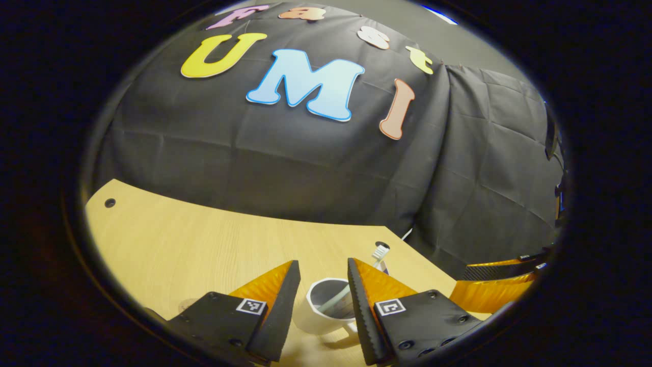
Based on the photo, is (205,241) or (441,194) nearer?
(205,241)

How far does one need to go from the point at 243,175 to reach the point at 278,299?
0.54 meters

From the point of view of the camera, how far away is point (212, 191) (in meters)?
0.50

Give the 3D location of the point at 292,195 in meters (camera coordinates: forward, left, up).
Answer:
(0.619, 0.126, -0.038)

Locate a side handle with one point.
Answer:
[351,327]

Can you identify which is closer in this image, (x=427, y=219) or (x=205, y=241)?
(x=205, y=241)

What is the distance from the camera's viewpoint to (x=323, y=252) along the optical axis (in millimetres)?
434

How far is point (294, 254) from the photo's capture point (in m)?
0.39

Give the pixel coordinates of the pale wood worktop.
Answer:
[193,244]

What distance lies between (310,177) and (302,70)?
19.26 inches

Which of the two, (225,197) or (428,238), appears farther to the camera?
(428,238)

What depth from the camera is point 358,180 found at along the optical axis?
69.7 centimetres

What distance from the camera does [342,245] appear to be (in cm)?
49.9

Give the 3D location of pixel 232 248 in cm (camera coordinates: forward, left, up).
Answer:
(32.1, 22.2, -16.7)

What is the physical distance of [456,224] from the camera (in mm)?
603

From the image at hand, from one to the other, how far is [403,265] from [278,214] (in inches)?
20.26

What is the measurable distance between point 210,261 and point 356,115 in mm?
721

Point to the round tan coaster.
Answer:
[187,304]

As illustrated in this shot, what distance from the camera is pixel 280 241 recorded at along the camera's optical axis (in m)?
0.43

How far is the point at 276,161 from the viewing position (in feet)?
1.83
